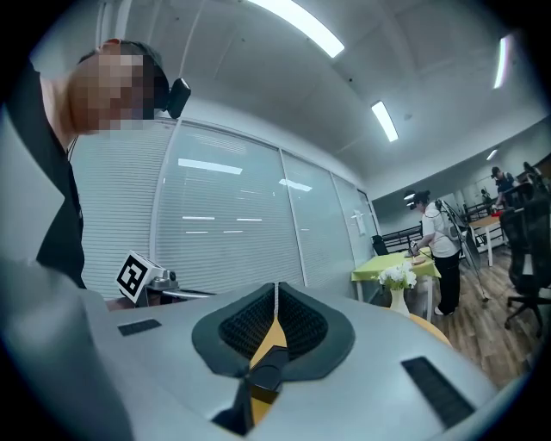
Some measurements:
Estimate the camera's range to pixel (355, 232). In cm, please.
roughly 205.9 cm

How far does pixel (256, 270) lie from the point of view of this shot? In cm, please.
roughly 90.9 cm

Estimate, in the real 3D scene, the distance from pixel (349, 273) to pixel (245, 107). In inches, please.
roughly 106.0 in

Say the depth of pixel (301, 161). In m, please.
roughly 1.694 m

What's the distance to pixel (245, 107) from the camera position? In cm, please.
roughly 141.2 cm

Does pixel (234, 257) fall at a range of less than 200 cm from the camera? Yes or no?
yes

